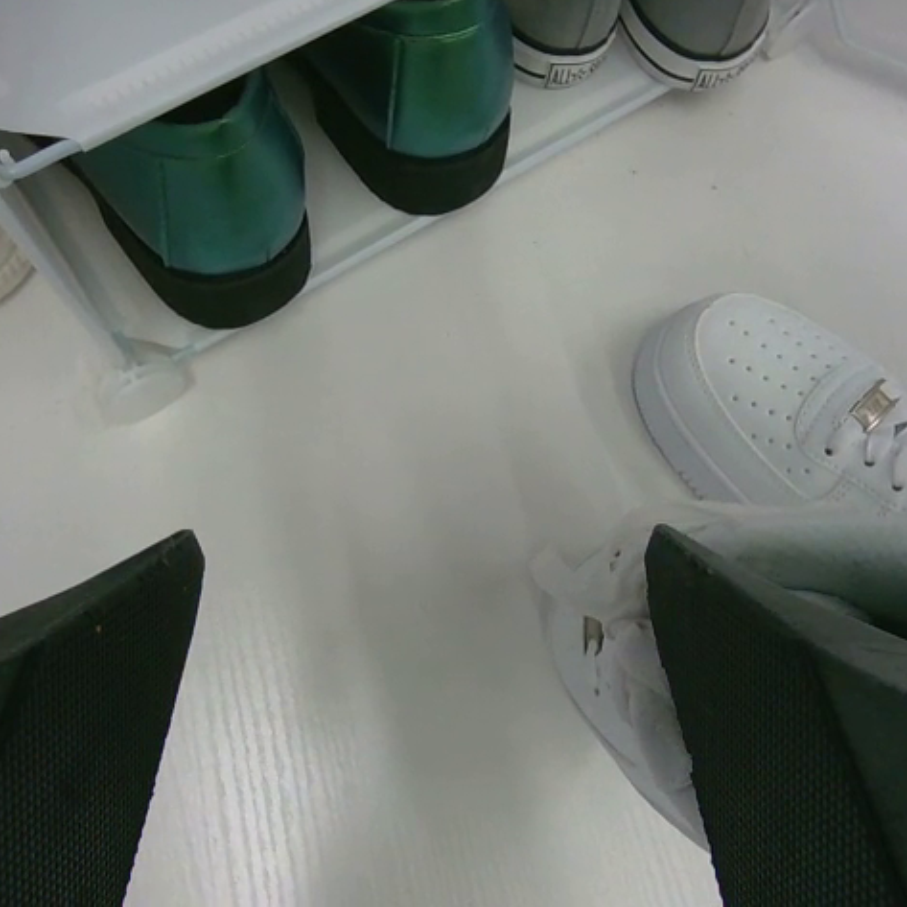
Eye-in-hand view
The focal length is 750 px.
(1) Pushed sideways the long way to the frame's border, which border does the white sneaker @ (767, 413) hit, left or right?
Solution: Left.
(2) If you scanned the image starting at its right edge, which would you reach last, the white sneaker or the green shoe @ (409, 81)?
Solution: The green shoe.
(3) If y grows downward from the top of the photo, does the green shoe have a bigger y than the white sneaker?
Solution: No.
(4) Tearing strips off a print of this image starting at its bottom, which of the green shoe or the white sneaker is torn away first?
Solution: The white sneaker.
